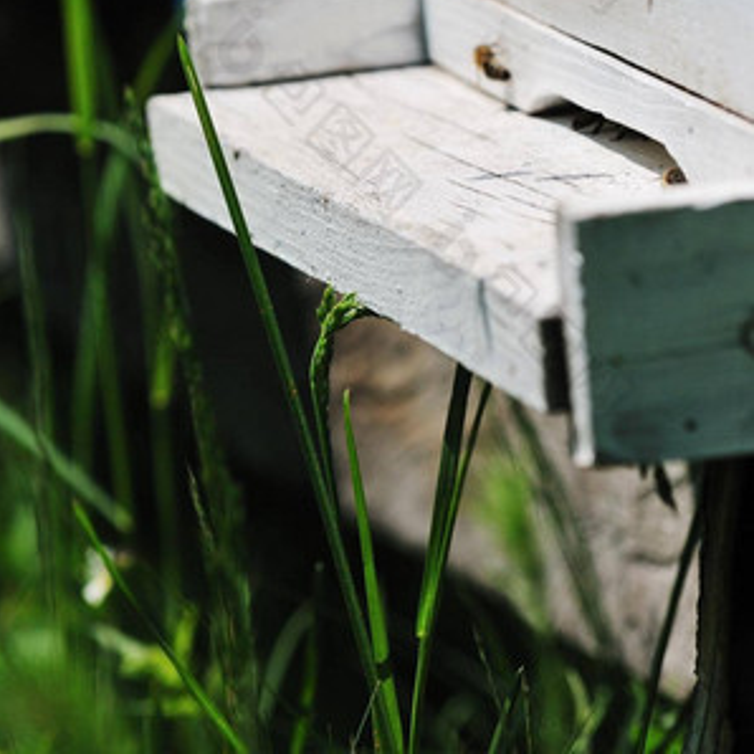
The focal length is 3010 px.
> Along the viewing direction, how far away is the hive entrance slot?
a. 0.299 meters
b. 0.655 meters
b.
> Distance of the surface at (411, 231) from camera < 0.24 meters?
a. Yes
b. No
b.
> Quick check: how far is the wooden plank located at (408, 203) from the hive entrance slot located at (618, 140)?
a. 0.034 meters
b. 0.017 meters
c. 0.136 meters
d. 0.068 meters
d.
